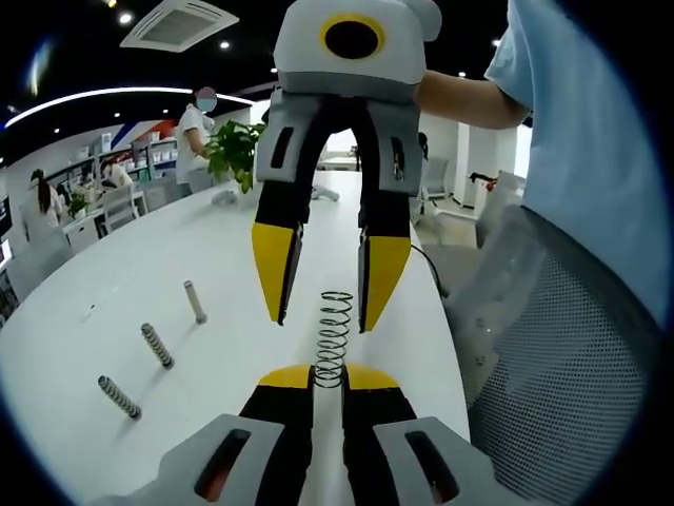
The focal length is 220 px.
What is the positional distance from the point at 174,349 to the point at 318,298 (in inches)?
7.95

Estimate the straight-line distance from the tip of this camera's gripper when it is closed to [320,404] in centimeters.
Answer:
8.2

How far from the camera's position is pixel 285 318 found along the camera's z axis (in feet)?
0.86

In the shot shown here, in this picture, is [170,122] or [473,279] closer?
[473,279]

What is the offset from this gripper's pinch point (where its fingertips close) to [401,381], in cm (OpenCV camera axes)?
(6.2, 5.4, 6.8)

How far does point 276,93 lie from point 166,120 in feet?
22.20

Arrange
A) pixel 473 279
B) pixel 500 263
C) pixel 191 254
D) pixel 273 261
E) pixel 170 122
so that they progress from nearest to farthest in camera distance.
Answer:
pixel 273 261 → pixel 500 263 → pixel 473 279 → pixel 191 254 → pixel 170 122

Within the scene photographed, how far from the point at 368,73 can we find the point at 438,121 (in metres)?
5.33

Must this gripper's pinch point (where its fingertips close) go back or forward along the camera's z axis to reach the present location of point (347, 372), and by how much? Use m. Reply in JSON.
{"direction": "back", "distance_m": 0.020}

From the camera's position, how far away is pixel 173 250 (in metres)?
0.44

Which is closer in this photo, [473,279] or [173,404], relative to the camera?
[173,404]

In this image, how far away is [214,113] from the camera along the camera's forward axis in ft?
15.54

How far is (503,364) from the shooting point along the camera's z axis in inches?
6.45

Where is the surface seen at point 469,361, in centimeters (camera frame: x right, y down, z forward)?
(16.5, 11.9, 21.3)

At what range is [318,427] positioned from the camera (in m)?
0.14

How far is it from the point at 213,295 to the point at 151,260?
26.7cm

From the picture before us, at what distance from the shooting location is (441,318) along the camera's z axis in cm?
25.7

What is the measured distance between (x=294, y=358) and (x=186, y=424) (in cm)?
13.1

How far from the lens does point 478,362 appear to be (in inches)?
7.82

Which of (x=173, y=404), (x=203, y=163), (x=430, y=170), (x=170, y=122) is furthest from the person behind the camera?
(x=170, y=122)

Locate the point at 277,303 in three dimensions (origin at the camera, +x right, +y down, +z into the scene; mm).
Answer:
(-27, 20, 106)

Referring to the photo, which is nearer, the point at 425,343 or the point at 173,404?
the point at 173,404

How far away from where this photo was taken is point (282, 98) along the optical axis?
10.3 cm

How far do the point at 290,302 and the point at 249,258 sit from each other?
0.527ft

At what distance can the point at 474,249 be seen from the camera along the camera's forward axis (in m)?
1.06

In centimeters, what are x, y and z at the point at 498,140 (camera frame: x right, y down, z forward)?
(333.2, -244.9, 302.7)

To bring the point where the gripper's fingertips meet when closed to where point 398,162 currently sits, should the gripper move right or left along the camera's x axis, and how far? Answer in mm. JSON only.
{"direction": "right", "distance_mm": 31}
